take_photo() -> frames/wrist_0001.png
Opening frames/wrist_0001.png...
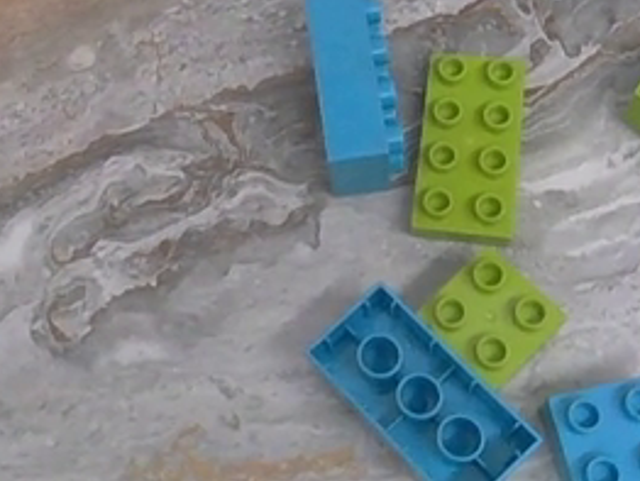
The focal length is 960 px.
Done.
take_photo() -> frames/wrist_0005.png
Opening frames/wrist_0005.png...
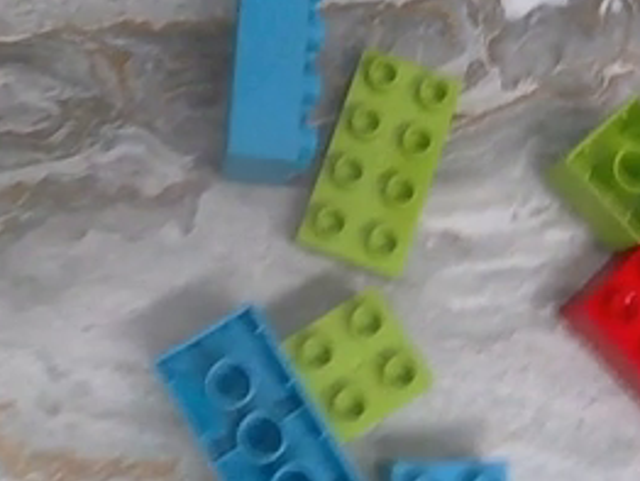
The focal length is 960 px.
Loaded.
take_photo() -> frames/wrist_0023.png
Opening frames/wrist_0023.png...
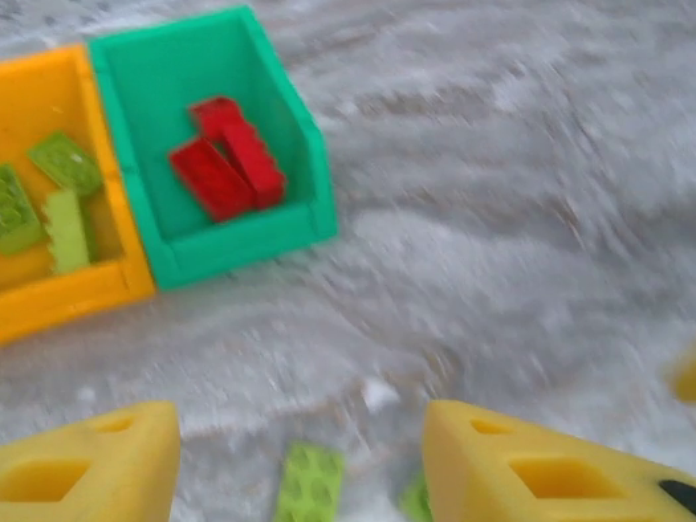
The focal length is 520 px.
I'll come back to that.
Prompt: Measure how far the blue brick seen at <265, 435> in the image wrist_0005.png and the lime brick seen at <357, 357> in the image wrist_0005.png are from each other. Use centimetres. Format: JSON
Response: {"answer_cm": 3.3}

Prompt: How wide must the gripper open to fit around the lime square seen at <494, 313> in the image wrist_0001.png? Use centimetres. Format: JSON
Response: {"answer_cm": 3.2}

